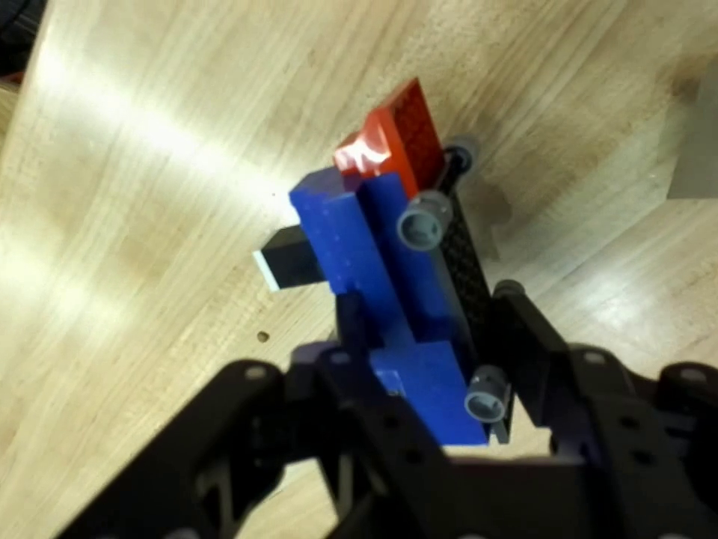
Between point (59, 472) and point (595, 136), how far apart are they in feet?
1.394

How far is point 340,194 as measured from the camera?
144 millimetres

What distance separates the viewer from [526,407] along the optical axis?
148 millimetres

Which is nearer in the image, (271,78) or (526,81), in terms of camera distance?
(526,81)

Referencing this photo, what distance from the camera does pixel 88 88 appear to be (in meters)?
0.240

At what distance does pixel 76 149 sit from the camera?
258 millimetres

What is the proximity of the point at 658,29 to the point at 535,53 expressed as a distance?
3.6cm

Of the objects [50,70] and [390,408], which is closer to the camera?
[390,408]

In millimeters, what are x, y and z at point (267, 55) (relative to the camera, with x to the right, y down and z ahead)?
(-36, -83, 212)

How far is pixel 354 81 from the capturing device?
0.208 metres

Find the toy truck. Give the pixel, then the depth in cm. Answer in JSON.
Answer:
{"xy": [392, 261], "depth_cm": 15.4}

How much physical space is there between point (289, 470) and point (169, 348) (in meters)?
0.105

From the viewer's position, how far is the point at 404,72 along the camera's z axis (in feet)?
0.662

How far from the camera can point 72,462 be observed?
0.395m

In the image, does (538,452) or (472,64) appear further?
(538,452)

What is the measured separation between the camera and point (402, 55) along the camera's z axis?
0.199 metres

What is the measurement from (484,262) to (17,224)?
247 mm

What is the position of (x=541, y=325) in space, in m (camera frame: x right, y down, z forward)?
(0.048, 0.015, 0.146)
